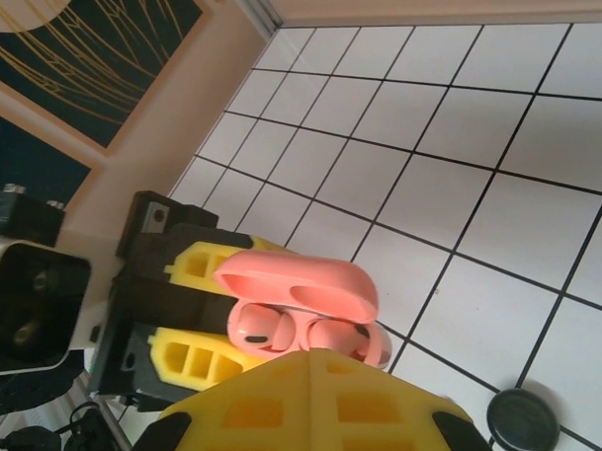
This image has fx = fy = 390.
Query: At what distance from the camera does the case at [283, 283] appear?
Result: 12.6 centimetres.
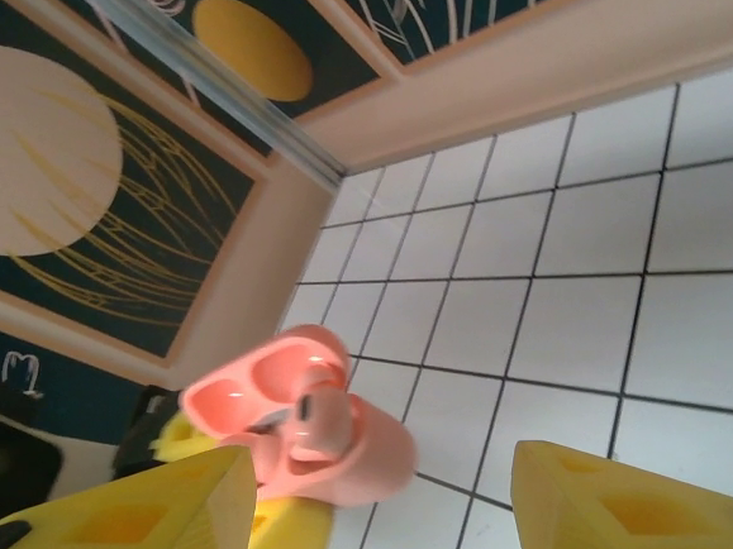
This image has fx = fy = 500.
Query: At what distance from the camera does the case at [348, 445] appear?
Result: 12.2 centimetres.
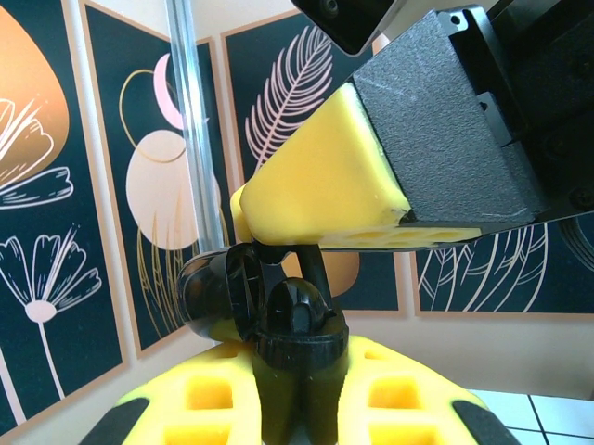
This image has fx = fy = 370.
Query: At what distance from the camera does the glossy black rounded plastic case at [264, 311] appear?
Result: 8.3 centimetres.
